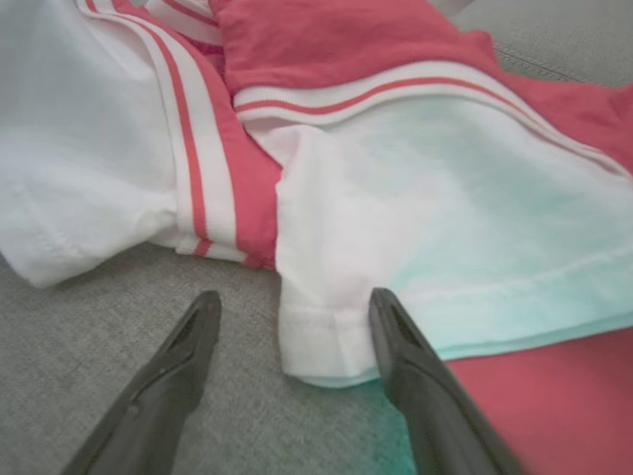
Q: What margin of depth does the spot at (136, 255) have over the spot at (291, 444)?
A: 3.0 centimeters.
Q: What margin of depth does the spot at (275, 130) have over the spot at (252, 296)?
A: 2.5 centimeters.
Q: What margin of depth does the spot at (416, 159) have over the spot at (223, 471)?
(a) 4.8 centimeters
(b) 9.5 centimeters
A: (a) 4.8 centimeters
